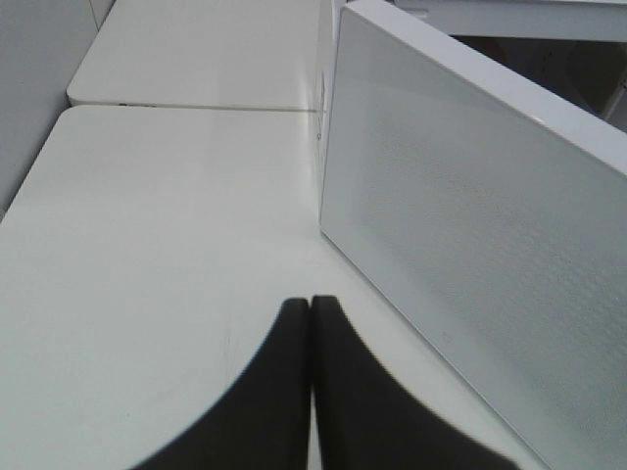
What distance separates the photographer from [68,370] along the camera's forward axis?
41.6 centimetres

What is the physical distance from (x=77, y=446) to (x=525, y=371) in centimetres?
34.0

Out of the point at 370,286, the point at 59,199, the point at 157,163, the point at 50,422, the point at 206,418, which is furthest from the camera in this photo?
the point at 157,163

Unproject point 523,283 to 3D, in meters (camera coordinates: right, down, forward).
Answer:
(0.139, 0.046, 0.318)

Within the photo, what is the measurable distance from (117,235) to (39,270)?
7.9 centimetres

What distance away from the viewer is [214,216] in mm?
550

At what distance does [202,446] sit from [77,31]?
0.83 meters

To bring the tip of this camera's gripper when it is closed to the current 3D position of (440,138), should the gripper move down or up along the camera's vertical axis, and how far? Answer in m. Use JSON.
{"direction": "up", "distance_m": 0.083}

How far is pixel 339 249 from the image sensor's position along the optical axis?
0.52 metres

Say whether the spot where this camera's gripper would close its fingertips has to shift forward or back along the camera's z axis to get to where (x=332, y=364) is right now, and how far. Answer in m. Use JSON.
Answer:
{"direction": "back", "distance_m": 0.034}

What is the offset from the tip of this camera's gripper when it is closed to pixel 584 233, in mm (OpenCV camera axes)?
(150, -21, 147)

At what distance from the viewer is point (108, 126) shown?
658 mm

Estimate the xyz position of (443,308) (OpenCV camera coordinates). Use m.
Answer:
(0.110, 0.079, 0.404)

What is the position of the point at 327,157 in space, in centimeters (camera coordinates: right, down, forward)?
(1.5, -5.4, 45.8)

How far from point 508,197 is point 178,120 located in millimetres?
499

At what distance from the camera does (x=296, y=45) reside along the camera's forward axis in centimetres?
83.6

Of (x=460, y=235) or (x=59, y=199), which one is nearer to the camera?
(x=460, y=235)

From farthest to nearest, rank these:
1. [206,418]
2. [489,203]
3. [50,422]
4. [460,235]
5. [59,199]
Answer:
[59,199] → [50,422] → [460,235] → [489,203] → [206,418]

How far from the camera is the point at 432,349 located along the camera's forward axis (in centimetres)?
44.6

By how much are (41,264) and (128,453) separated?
0.732ft

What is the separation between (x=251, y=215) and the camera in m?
0.55

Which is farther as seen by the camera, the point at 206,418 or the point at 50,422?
the point at 50,422

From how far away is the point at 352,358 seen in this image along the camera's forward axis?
0.09 meters

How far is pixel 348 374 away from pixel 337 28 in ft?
1.09

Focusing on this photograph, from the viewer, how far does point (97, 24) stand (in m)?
0.84

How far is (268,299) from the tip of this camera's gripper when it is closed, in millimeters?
361

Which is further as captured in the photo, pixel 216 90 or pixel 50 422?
pixel 216 90
